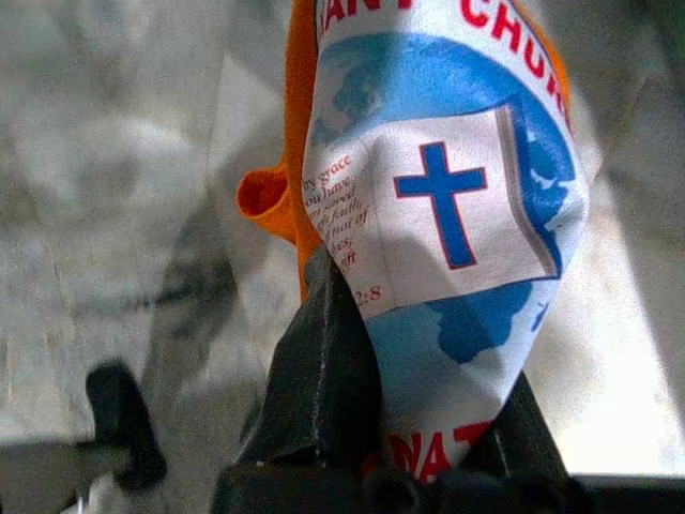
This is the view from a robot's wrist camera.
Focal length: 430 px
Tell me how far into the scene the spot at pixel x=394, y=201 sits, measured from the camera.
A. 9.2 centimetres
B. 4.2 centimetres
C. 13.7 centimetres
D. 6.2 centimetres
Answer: D
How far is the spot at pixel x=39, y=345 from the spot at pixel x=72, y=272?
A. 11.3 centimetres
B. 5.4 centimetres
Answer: A
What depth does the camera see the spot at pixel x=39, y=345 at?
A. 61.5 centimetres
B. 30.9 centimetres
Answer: A
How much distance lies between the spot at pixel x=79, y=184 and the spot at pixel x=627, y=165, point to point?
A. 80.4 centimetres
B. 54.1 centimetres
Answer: A
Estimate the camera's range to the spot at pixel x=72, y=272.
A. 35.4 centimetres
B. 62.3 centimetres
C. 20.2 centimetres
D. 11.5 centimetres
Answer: B
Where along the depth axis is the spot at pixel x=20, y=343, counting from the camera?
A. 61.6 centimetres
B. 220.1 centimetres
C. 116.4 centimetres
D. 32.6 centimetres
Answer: A
